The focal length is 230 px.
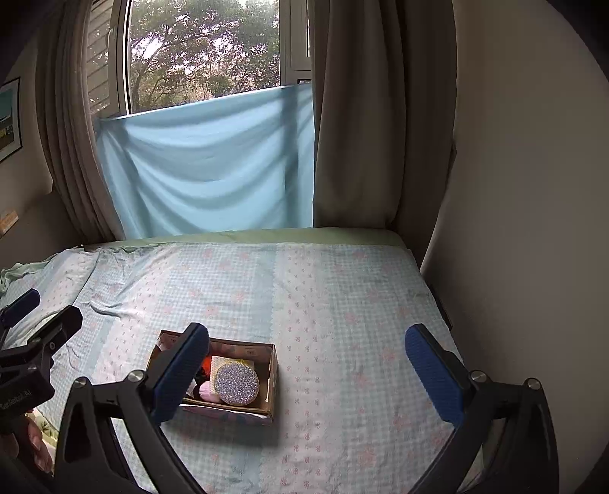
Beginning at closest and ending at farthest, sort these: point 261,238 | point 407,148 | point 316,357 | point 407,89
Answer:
point 316,357 → point 407,89 → point 407,148 → point 261,238

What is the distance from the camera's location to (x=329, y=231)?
101.7 cm

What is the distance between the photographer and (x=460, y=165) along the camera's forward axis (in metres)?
0.70

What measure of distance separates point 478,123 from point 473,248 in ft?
1.51

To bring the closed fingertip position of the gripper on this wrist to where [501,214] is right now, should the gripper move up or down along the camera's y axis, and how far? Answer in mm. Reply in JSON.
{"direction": "up", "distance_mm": 181}

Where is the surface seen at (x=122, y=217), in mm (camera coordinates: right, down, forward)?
(-1148, -265, 1107)

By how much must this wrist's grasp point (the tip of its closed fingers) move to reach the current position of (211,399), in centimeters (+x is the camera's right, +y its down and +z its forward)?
(-21.8, 28.2, 30.4)

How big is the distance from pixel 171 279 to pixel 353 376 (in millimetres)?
727

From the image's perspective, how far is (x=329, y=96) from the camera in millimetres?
674

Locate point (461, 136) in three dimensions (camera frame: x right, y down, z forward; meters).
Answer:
(0.596, -0.475, 0.656)

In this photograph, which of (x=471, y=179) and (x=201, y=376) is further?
(x=471, y=179)

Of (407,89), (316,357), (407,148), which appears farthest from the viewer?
(407,148)

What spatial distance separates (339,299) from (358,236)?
0.36 metres

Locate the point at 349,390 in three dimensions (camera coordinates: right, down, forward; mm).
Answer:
(108, 321, 503)

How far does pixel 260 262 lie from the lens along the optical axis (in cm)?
86.0

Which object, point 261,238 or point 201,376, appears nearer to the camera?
point 201,376

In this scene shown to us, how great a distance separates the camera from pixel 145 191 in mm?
1082

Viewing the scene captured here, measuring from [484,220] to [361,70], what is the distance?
2.187ft

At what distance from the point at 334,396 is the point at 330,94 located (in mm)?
933

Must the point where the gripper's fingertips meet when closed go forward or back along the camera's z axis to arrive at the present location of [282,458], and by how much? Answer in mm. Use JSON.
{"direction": "forward", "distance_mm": 240}

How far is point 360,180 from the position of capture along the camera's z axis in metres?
0.88

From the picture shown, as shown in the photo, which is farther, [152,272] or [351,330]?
[152,272]

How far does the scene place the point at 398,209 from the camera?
97.2cm

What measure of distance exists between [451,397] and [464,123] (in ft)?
3.14

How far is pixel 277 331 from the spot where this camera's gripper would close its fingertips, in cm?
54.9

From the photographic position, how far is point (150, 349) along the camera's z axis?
56.5cm

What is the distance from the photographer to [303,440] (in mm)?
406
